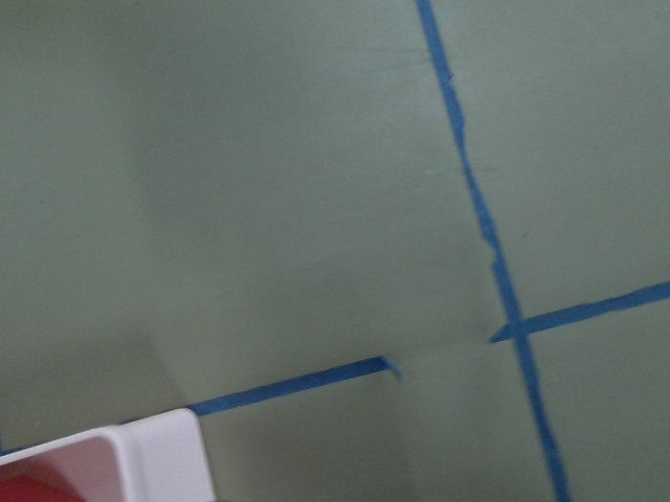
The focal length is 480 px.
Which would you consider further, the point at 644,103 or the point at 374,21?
the point at 374,21

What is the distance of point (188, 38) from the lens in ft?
1.268

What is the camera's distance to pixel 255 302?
35.5 centimetres

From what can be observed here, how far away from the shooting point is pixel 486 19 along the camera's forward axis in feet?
1.143

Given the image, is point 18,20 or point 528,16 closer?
point 528,16

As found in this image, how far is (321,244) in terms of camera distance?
35.1cm

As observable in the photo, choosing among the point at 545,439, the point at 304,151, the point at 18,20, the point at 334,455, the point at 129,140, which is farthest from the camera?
the point at 18,20

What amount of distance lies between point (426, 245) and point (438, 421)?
120 millimetres

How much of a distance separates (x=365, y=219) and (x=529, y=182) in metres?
0.115

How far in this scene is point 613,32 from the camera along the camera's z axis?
0.332 m

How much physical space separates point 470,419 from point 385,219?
148 mm

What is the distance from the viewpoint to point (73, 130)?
0.395 m

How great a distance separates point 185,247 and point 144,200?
52 millimetres

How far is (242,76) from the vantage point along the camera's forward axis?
1.231ft

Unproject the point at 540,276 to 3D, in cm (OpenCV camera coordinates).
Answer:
(13.7, 1.8, 32.4)

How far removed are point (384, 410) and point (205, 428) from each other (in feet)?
0.431

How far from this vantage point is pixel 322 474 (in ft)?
1.100

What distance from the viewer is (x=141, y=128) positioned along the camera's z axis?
1.264ft

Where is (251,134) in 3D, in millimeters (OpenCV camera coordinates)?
(-64, -88, 369)

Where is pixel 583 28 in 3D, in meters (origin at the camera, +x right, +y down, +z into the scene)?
(0.172, -0.154, 0.336)

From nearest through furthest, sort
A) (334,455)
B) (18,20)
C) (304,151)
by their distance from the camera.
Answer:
1. (334,455)
2. (304,151)
3. (18,20)

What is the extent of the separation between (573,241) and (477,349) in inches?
3.80
